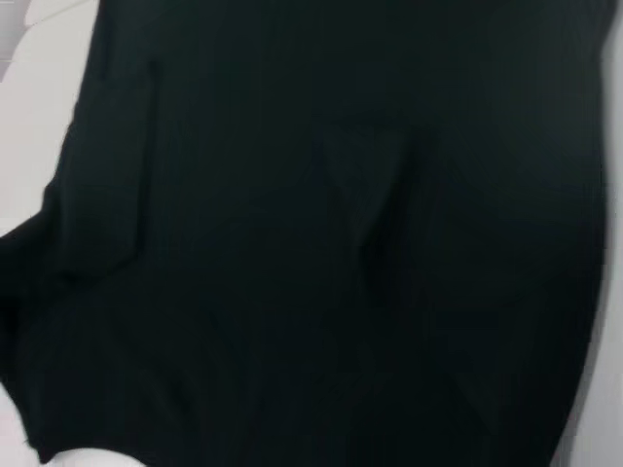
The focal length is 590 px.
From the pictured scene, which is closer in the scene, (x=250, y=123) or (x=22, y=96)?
(x=250, y=123)

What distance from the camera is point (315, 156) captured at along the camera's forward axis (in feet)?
1.121

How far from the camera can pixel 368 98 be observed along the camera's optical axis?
0.330 metres

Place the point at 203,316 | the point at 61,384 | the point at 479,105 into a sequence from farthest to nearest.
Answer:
the point at 61,384 > the point at 203,316 > the point at 479,105

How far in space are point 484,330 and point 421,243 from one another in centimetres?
5.4

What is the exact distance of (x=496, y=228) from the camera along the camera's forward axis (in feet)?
0.868

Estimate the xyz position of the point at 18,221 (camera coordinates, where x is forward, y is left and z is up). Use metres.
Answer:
(0.557, 0.280, 0.013)

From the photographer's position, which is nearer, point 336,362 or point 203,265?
point 336,362

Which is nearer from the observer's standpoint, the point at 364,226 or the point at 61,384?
the point at 364,226

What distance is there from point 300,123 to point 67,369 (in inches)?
9.72

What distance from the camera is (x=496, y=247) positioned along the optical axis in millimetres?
262

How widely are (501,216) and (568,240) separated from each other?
0.106 feet

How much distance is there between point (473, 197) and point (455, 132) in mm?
36

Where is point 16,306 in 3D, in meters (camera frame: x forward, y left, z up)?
(0.514, 0.260, -0.062)

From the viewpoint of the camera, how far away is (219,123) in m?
0.411

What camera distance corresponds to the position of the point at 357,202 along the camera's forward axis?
30.8 centimetres

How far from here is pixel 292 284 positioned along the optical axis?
1.058 ft

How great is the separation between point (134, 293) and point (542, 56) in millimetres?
293

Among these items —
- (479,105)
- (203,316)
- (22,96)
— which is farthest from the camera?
(22,96)

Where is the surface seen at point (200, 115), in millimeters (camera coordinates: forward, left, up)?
(429, 85, 87)

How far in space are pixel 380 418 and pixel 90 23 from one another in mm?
527

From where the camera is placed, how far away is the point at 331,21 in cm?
36.9

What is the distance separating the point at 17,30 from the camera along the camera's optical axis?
817 millimetres
